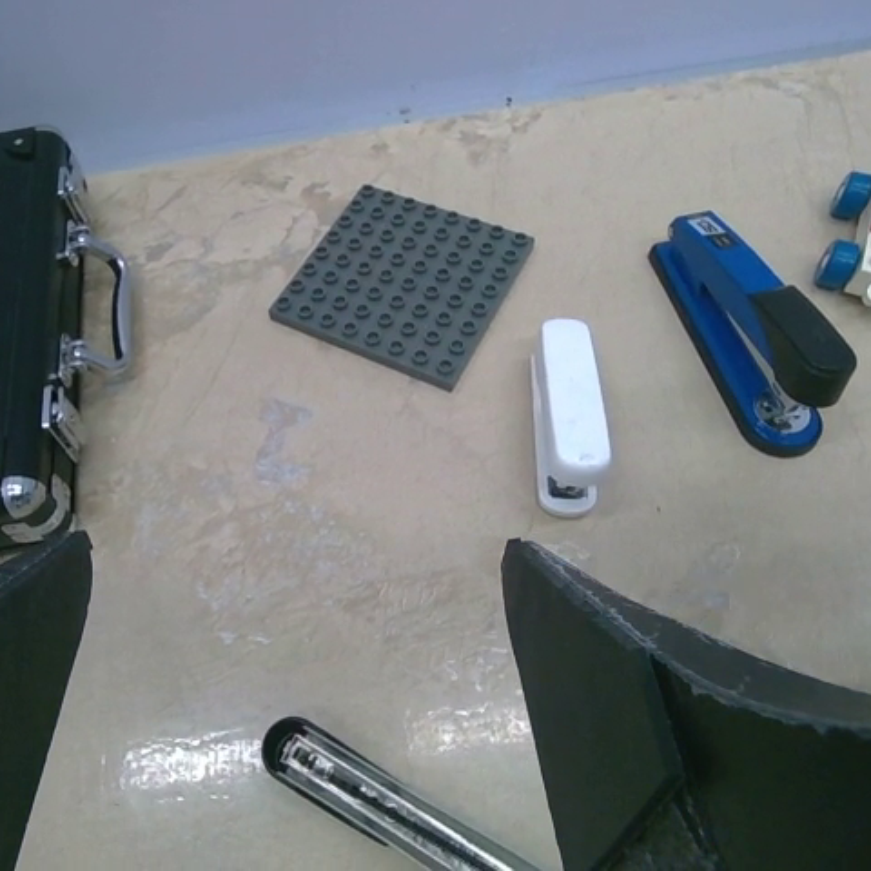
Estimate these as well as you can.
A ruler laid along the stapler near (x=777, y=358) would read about 0.143 metres.
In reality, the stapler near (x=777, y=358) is 0.062 metres wide.
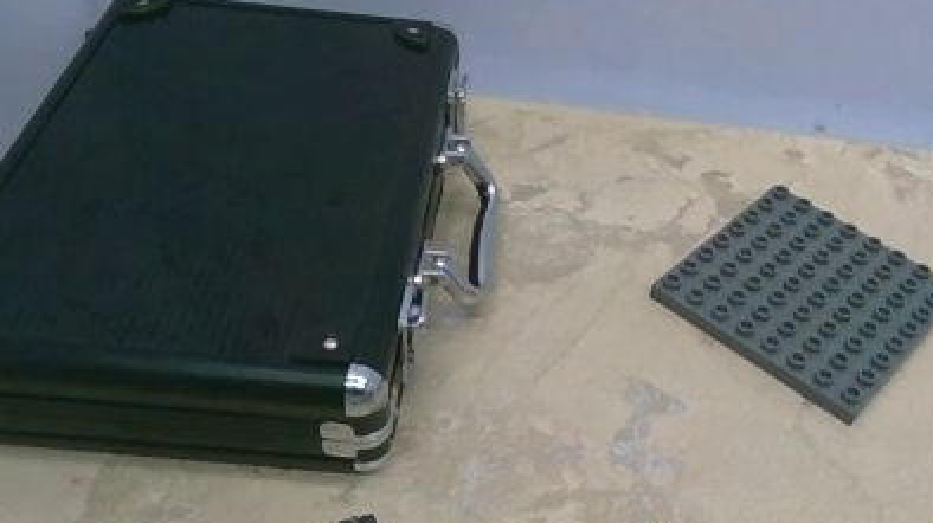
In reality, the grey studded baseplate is 0.125 metres wide.
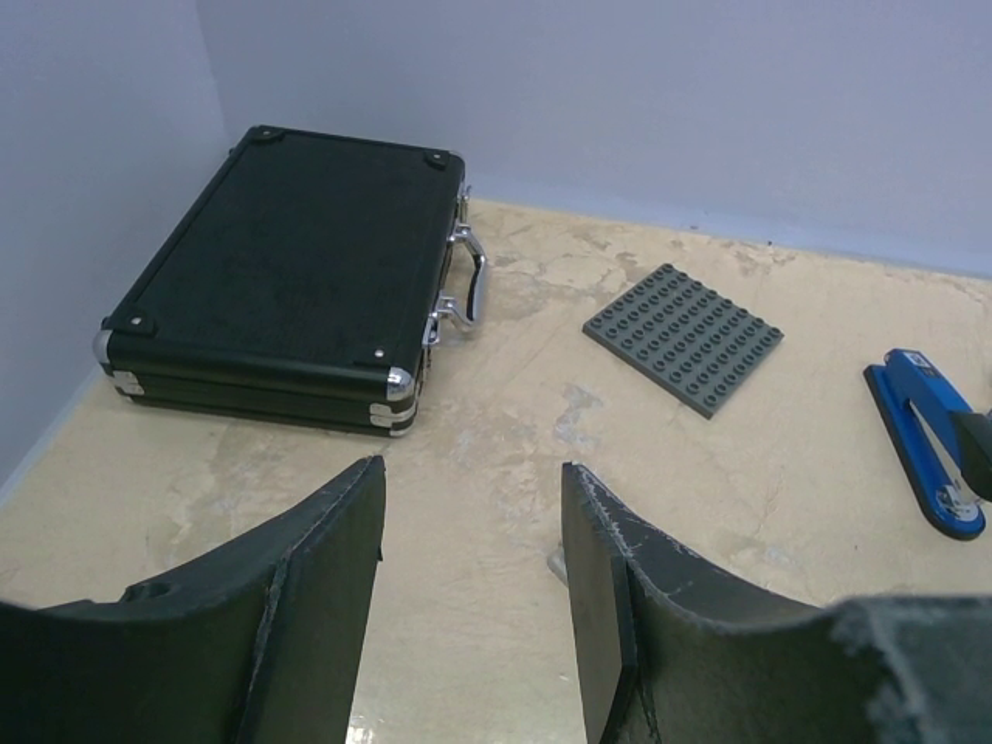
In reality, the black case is 0.244 metres wide.
